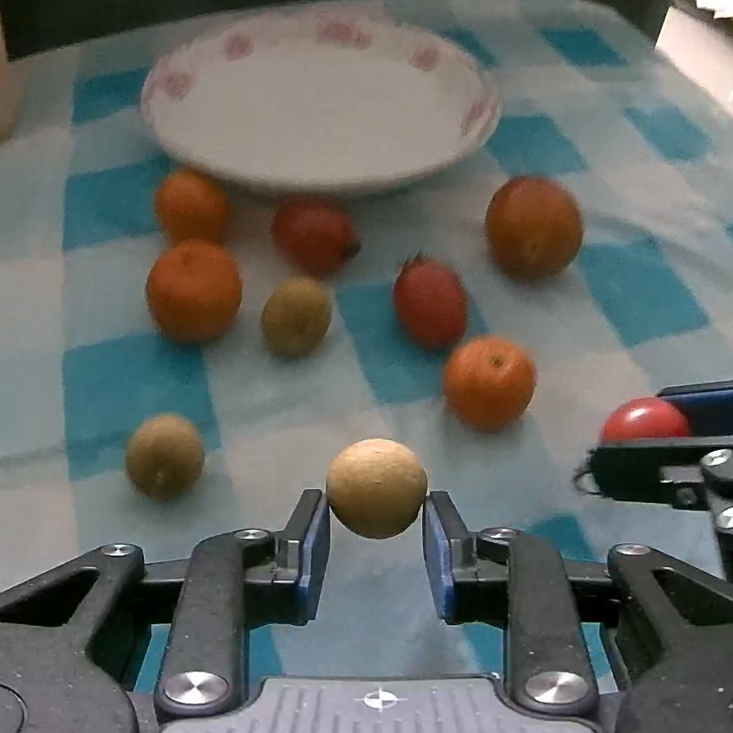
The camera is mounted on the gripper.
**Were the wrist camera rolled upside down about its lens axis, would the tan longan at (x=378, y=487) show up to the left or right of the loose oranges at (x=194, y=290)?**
left

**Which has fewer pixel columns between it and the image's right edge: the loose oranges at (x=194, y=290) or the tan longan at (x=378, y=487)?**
the tan longan

